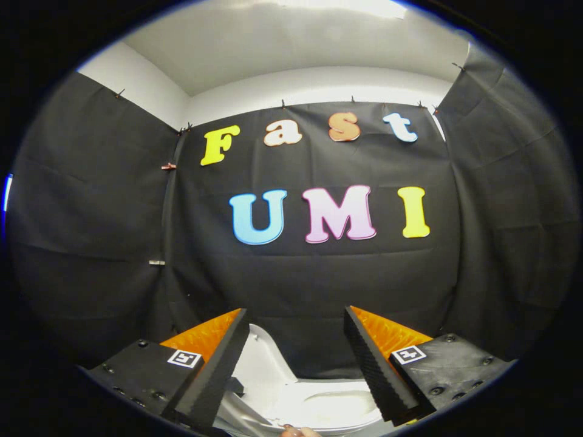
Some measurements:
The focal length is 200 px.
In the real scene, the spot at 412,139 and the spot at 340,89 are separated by 33.7 inches, point to point.
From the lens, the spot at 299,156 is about 47.0 inches away.
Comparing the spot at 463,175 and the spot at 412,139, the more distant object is the spot at 412,139.
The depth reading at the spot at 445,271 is 33.5 inches.
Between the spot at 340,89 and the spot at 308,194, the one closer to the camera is the spot at 308,194.
